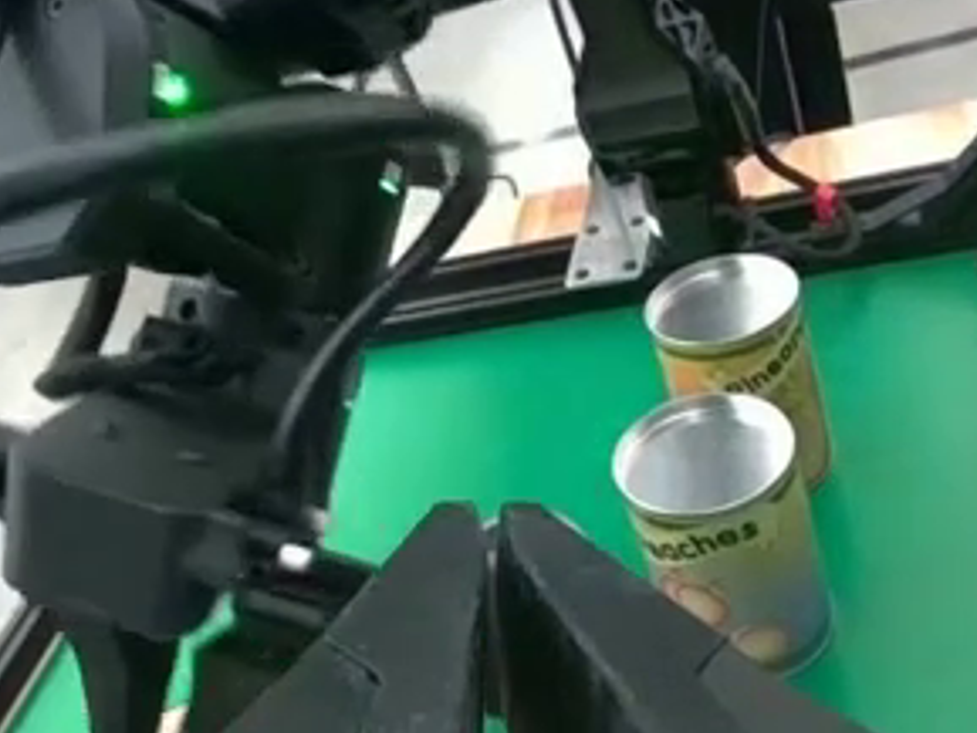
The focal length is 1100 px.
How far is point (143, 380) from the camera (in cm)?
27.9
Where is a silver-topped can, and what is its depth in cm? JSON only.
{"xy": [721, 312], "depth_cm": 49.2}
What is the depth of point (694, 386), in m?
0.483
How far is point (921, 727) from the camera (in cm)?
39.4
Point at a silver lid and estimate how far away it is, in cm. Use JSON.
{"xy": [704, 450], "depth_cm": 41.7}
